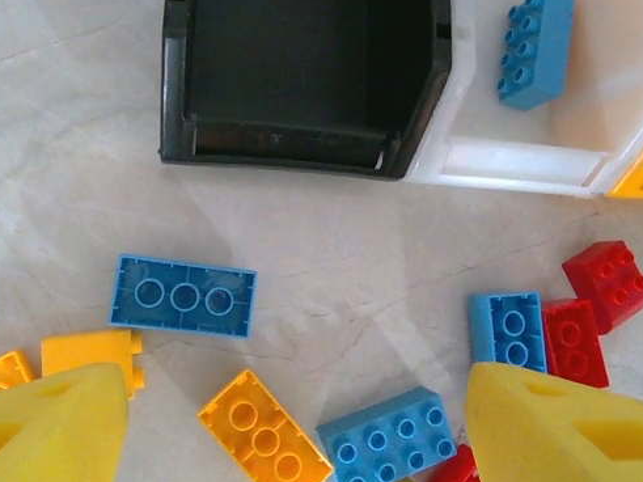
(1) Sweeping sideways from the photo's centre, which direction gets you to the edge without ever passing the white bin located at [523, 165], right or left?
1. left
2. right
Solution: 1. left
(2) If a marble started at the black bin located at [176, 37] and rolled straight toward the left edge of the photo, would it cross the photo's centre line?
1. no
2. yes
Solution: 1. no
